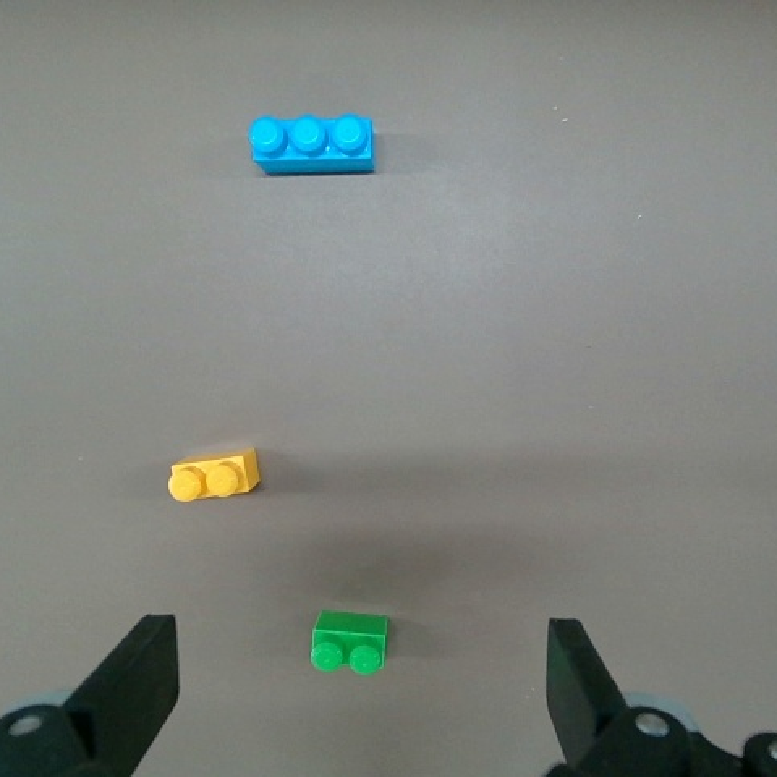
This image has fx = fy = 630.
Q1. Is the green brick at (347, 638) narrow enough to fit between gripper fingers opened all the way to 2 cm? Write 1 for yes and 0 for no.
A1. 0

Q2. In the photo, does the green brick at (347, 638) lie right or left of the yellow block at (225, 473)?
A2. right

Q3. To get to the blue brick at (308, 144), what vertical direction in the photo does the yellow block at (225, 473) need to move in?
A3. up

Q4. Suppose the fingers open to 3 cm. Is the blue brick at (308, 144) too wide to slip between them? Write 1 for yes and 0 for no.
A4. 1

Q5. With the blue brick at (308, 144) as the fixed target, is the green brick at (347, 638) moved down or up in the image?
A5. up

